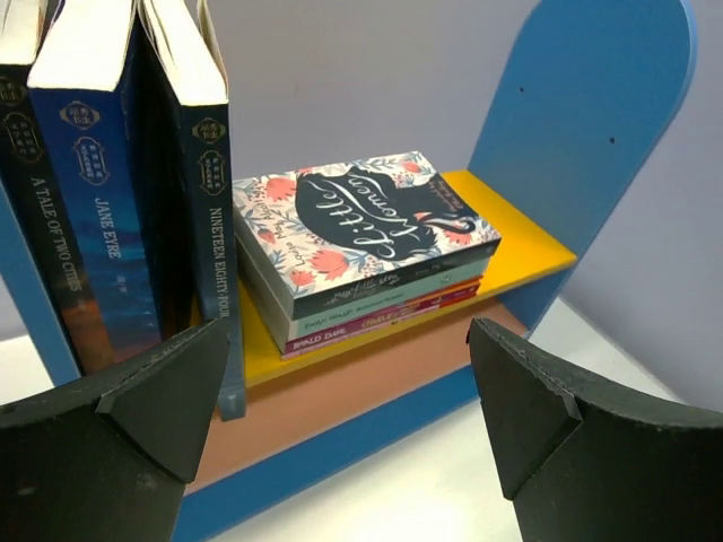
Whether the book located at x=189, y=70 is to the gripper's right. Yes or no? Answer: no
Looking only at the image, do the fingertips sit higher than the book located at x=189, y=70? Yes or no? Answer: no
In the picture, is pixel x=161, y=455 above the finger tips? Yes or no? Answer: no
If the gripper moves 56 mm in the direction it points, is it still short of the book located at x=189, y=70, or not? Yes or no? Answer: yes
